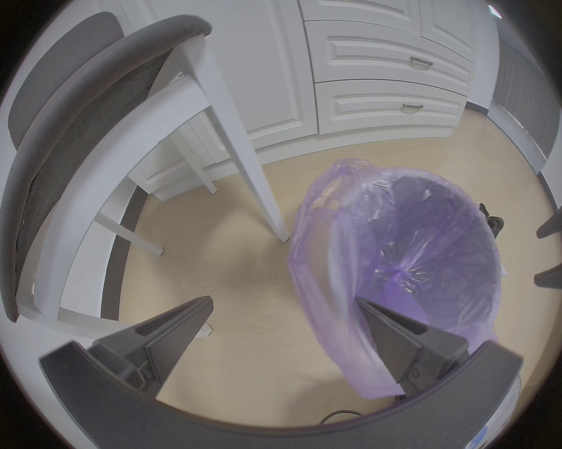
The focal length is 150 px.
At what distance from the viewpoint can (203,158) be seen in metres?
0.508

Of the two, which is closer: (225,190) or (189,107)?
(189,107)

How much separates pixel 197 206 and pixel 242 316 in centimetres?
45.5

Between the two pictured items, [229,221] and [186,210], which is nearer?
[229,221]

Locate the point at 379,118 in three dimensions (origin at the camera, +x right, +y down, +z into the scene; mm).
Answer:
(366, -396, 434)

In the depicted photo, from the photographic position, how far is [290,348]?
0.916ft

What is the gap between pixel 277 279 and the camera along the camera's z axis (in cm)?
36.5

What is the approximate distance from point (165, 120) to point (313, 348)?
1.425 ft

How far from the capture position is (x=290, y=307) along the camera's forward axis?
32.5 cm

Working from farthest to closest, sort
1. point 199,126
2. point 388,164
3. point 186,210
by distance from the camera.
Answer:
point 186,210 > point 388,164 > point 199,126

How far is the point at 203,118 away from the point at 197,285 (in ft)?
1.688

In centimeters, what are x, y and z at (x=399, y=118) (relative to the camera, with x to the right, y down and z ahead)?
(46.6, -41.7, 42.6)

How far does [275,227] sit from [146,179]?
0.643 m

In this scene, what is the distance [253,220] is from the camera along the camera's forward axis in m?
0.469

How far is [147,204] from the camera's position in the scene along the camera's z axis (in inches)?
27.89

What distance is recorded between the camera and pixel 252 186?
0.225m

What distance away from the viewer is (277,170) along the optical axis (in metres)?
0.567

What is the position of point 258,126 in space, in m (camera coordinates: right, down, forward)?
(-0.074, -0.324, 0.446)

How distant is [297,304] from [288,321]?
0.043 m

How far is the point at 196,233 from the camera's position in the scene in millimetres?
501

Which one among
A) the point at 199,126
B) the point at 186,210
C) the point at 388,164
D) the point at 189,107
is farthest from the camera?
the point at 186,210

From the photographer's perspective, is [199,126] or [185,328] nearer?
[185,328]

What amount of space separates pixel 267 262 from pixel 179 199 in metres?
0.545
